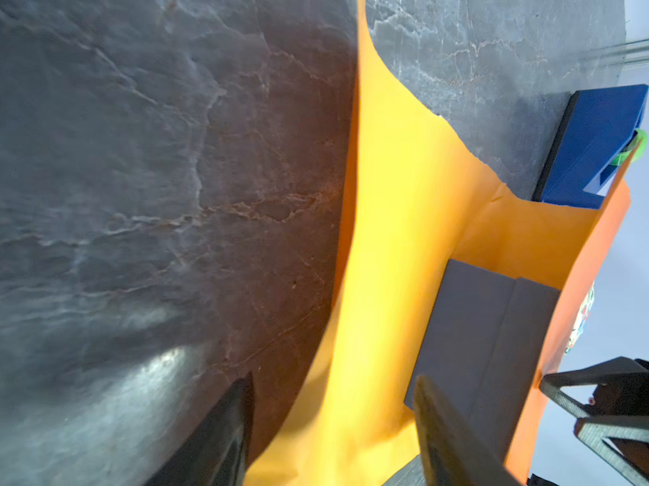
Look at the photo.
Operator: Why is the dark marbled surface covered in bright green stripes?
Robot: It has no green stripes; it is dark grey with pale and brownish veins.
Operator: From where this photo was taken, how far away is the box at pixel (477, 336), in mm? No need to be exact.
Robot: 209 mm
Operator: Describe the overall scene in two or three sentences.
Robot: A bright orange-yellow, open-topped item with a wavy edge sits on a dark, veined surface that looks like stone, with a dark grey rectangular object inside it. A blue object is near the upper right, and a dark, angular item is at the right edge. The dark tips of a gripper reach in from the bottom.
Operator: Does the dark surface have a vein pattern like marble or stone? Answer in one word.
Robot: Yes
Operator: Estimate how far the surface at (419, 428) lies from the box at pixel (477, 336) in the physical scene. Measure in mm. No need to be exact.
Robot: 145 mm
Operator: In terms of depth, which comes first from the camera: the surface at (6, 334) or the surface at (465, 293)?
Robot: the surface at (6, 334)
